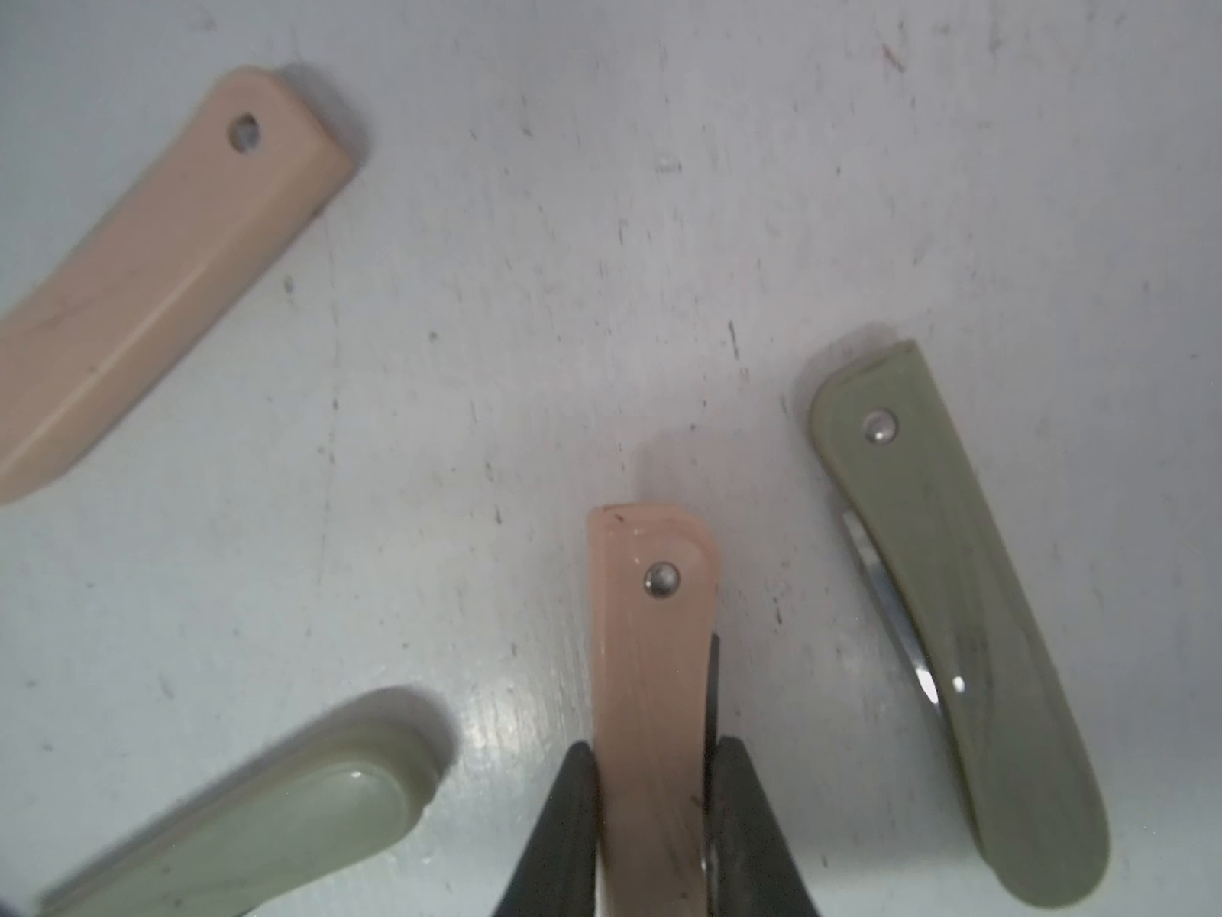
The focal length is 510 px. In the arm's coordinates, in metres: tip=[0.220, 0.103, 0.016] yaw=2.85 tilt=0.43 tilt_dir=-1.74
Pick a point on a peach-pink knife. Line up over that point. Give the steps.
Peach-pink knife: at (657, 636)
Where the gripper would land: (634, 766)
Error right in the image: about 0.004 m
Error up in the image: about 0.026 m
Image right, in the arm's axes = (cos(yaw), sin(yaw)) = (cos(2.85), sin(2.85)) = (-0.958, 0.287)
Image up, in the arm's axes = (-sin(yaw), cos(yaw)) = (-0.287, -0.958)
Move = error right * image right + error up * image up = 0.004 * (-0.958, 0.287) + 0.026 * (-0.287, -0.958) = (-0.011, -0.024) m
Target = tip + move = (0.220, 0.103) + (-0.011, -0.024) = (0.209, 0.079) m
Distance to move = sqrt((-0.011)^2 + (-0.024)^2) = 0.026 m
Lined up before moving (within 0.02 m)? 0.026 >= 0.02, so no
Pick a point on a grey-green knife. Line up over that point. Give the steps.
Grey-green knife: at (961, 636)
Where the gripper would land: (634, 766)
Error right in the image: about 0.054 m
Error up in the image: about 0.026 m
Image right, in the arm's axes = (cos(yaw), sin(yaw)) = (cos(2.85), sin(2.85)) = (-0.958, 0.287)
Image up, in the arm's axes = (-sin(yaw), cos(yaw)) = (-0.287, -0.958)
Move = error right * image right + error up * image up = 0.054 * (-0.958, 0.287) + 0.026 * (-0.287, -0.958) = (-0.059, -0.009) m
Target = tip + move = (0.220, 0.103) + (-0.059, -0.009) = (0.161, 0.094) m
Distance to move = sqrt((-0.059)^2 + (-0.009)^2) = 0.060 m
Lined up before moving (within 0.02 m)? 0.060 >= 0.02, so no
